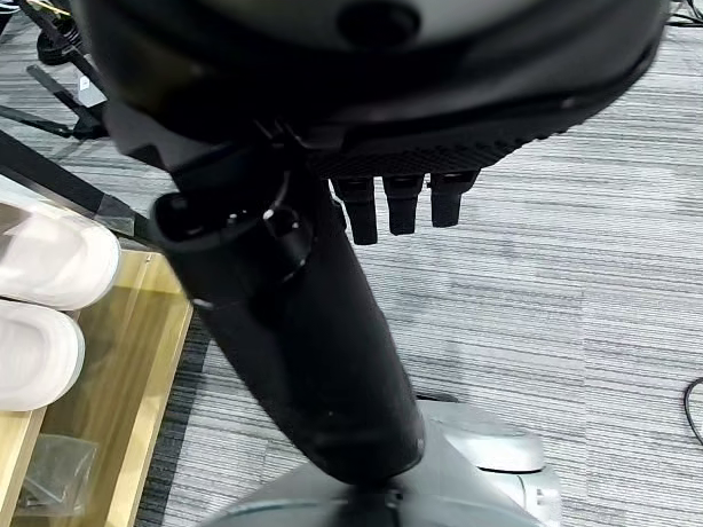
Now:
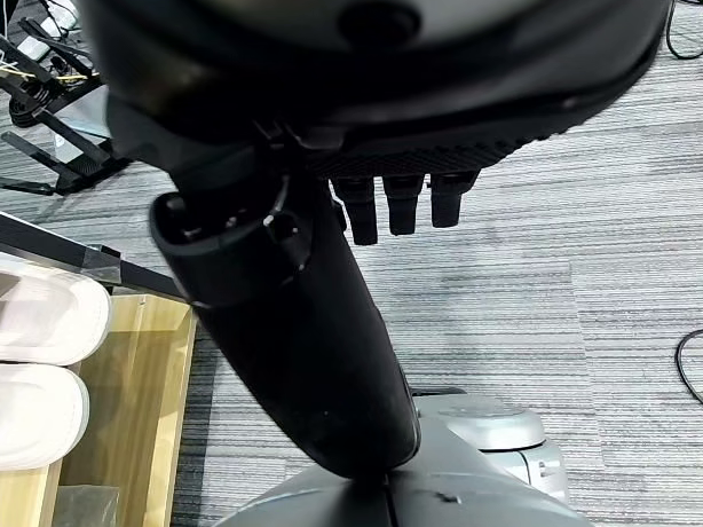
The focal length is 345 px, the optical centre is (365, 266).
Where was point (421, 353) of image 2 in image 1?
[420, 355]
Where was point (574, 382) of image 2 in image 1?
[569, 408]
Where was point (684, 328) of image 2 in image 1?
[686, 371]
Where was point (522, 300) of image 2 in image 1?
[529, 319]
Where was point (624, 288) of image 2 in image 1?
[633, 322]
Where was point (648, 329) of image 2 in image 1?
[651, 367]
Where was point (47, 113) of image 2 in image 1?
[77, 53]
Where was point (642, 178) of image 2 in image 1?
[668, 215]
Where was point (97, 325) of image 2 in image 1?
[105, 275]
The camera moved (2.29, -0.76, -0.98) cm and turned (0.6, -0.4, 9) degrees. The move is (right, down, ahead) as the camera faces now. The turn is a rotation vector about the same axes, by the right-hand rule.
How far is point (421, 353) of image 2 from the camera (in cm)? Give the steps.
Same point in image 1: (420, 355)
Lens distortion: small
Without the rotation = (420, 355) rotated by (-0.6, 0.4, -9) degrees = (436, 349)
Parallax in x = 436 - 421 = 15 px
Pixels from centre = 436 - 365 = 71 px
Depth = (focal length * move right - pixels from centre * move ahead) / parallax = (345 * 2.29 - 71 * (-0.98)) / 15 = (790.05 - (-69.58)) / 15 = 859.63 / 15 = 57.3 cm
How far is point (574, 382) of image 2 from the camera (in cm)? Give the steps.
Same point in image 1: (569, 408)
Lens distortion: small
Without the rotation = (569, 408) rotated by (-0.6, 0.4, -9) degrees = (593, 379)
Parallax in x = 593 - 574 = 19 px
Pixels from centre = 593 - 365 = 228 px
Depth = (focal length * move right - pixels from centre * move ahead) / parallax = (345 * 2.29 - 228 * (-0.98)) / 19 = (790.05 - (-223.44)) / 19 = 1013.49 / 19 = 53.3 cm
